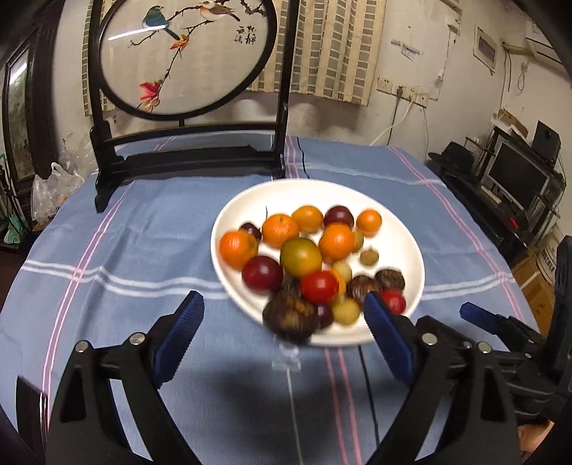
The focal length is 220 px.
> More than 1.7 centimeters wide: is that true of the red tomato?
Yes.
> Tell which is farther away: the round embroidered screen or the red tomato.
The round embroidered screen.
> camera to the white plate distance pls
28.0 centimeters.
